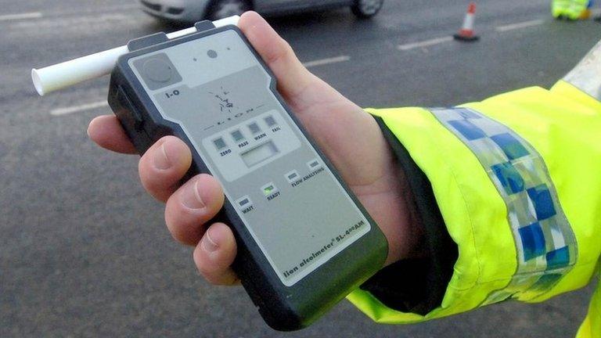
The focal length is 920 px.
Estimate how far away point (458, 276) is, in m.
0.473
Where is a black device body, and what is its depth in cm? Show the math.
Location: (249, 253)
Edge pixels: (124, 56), (336, 303)
Span in the image = sqrt((336 - 124)^2 + (303 - 56)^2) = 326 px
Real span ≈ 16.3 cm
Depth = focal length * real span / span in the image = 920 * 16.3 / 326 = 46.0 cm
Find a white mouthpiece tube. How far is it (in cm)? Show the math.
Location: (94, 64)
Edge pixels: (34, 84), (239, 17)
Span in the image = sqrt((239 - 34)^2 + (84 - 17)^2) = 216 px
Real span ≈ 10.5 cm
Depth = focal length * real span / span in the image = 920 * 10.5 / 216 = 44.7 cm
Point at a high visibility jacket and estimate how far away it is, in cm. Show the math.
Location: (498, 202)
Edge pixels: (407, 321), (599, 42)
Span in the image = sqrt((599 - 407)^2 + (321 - 42)^2) = 339 px
Real span ≈ 18.1 cm
Depth = focal length * real span / span in the image = 920 * 18.1 / 339 = 49.1 cm
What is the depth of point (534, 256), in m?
0.482
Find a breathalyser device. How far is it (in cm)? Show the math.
Location: (250, 168)
Edge pixels: (149, 37), (347, 293)
Span in the image = sqrt((347 - 149)^2 + (293 - 37)^2) = 324 px
Real span ≈ 16.8 cm
Depth = focal length * real span / span in the image = 920 * 16.8 / 324 = 47.7 cm
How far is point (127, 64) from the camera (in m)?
0.471
